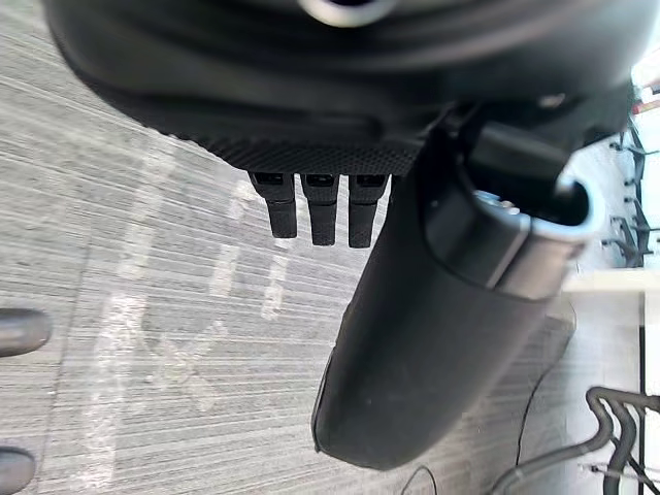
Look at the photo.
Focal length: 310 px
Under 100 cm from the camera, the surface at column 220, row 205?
Yes
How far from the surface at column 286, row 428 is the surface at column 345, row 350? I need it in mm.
780
